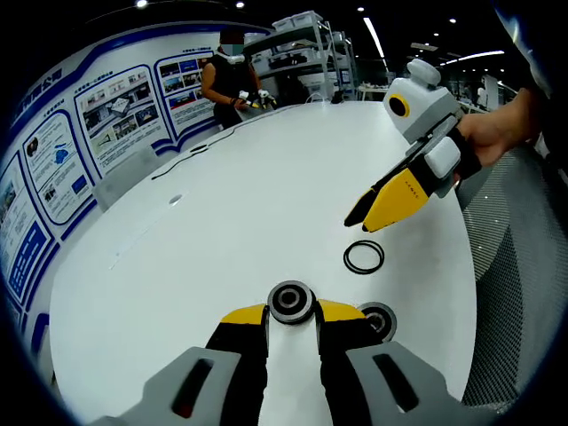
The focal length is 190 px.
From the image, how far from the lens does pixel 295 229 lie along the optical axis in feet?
0.834

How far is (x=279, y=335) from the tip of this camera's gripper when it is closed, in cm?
6.0

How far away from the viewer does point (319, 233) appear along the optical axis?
0.783 feet

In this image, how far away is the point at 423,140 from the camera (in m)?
0.154

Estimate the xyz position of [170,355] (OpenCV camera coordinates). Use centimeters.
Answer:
(-12.9, 15.1, 13.3)

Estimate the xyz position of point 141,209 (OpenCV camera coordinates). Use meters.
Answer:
(-0.444, -0.024, 0.439)

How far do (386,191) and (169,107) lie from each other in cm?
242.3

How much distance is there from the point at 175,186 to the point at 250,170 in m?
0.262

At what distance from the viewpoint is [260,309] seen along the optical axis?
9.5 cm

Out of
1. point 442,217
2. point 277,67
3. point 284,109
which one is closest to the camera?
point 442,217

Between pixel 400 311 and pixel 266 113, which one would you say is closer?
pixel 400 311

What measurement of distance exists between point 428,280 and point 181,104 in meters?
2.565

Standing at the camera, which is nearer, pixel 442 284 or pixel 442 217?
pixel 442 284

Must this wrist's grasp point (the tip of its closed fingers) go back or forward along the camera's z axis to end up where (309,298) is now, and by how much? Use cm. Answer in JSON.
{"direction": "forward", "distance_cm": 3.9}

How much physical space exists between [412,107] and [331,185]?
0.661 feet

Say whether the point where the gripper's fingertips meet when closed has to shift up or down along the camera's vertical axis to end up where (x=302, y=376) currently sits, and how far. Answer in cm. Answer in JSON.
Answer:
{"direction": "down", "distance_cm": 7.3}

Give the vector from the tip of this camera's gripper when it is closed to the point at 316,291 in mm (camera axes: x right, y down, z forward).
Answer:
(24, 16, 62)

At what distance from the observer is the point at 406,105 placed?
137 millimetres

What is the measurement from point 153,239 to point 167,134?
2070 millimetres

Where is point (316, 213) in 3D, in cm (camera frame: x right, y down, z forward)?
(4.0, -0.6, 27.1)

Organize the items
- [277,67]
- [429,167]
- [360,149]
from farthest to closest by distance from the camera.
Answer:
[277,67] → [360,149] → [429,167]

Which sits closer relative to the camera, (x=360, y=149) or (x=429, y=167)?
(x=429, y=167)

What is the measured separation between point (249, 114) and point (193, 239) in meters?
1.358

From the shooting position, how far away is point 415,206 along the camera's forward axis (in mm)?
103

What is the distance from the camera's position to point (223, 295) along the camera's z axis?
0.192 metres

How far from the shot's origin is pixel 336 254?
0.208m

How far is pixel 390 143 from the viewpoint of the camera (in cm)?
44.0
